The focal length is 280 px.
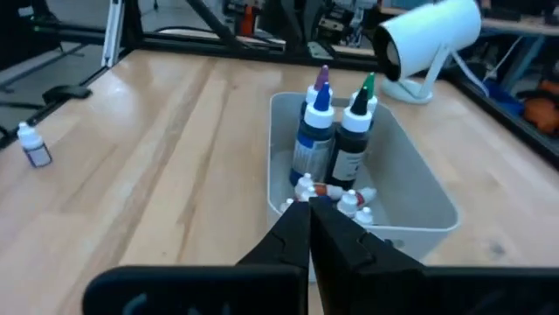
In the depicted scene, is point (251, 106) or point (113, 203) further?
point (251, 106)

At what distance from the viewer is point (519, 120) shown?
0.495 meters

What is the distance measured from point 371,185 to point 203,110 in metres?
0.272

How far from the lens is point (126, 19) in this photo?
576mm

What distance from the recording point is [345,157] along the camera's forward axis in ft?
0.947

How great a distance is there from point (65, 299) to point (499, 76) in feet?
11.887

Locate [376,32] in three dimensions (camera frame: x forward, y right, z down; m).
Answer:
(0.529, 0.179, -0.236)

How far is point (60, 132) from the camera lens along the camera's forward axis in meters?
0.359

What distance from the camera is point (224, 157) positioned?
35.5 cm

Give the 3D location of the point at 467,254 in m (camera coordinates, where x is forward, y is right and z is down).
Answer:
(0.276, 0.183, 0.093)

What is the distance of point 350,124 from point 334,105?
0.255 feet

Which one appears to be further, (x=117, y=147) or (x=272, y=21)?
(x=272, y=21)

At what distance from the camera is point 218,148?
36.8 cm

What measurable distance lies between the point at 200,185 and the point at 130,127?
0.154 metres

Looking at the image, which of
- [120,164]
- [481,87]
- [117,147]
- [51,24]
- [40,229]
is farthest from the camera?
[51,24]

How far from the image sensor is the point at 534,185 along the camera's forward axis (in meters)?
0.376

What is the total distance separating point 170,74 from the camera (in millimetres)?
531
